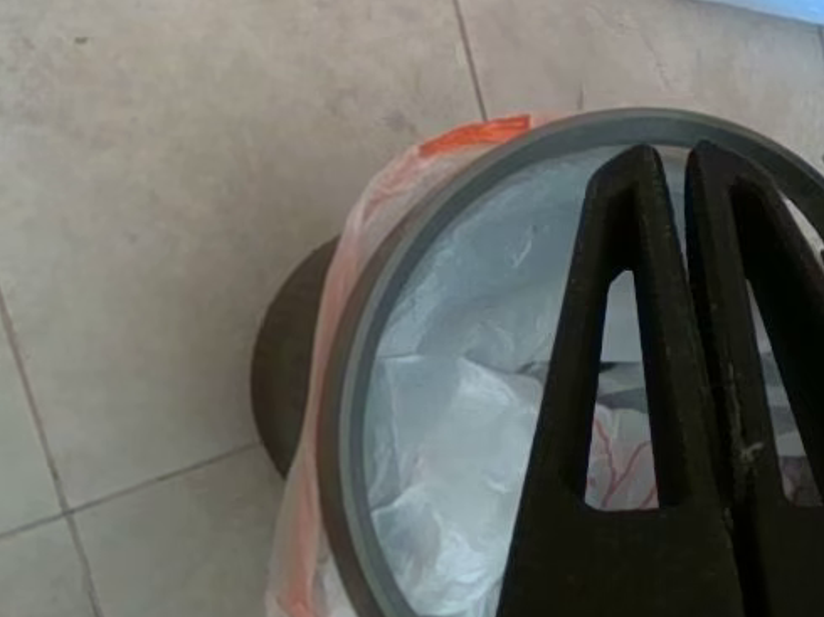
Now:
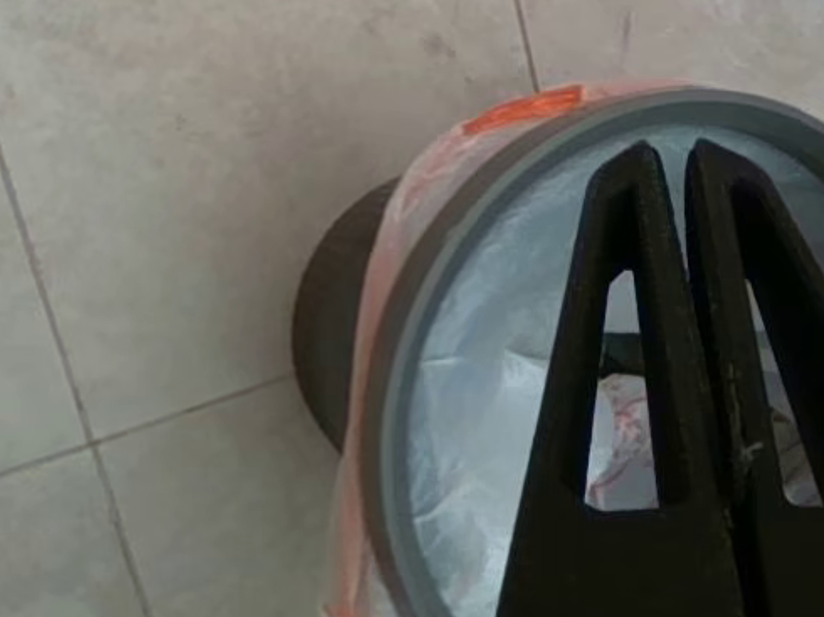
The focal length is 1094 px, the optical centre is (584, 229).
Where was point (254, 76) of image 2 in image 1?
[224, 154]
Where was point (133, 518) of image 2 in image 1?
[107, 586]
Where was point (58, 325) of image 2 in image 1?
[34, 397]
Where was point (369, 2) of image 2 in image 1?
[333, 83]
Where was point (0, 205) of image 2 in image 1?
out of view
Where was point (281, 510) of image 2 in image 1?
[253, 575]
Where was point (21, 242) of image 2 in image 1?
out of view
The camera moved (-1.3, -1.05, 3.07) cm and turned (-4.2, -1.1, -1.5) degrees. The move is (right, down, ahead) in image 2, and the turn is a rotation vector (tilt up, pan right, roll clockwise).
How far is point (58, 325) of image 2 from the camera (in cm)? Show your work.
Same point in image 1: (34, 397)
Lens distortion: small
Without the rotation = (34, 397) rotated by (4.2, 1.1, 1.5) degrees = (61, 301)
Parallax in y = 301 - 325 = -24 px
Pixels from centre = 301 - 229 = 72 px
Depth = (focal length * move down - pixels from centre * move ahead) / parallax = (1094 * (-1.05) - 72 * 3.07) / (-24) = (-1148.7 - 221.04) / (-24) = -1369.74 / (-24) = 57.1 cm
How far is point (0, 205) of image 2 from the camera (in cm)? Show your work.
Same point in image 1: out of view, so can't triangulate
Depth: about 56.6 cm
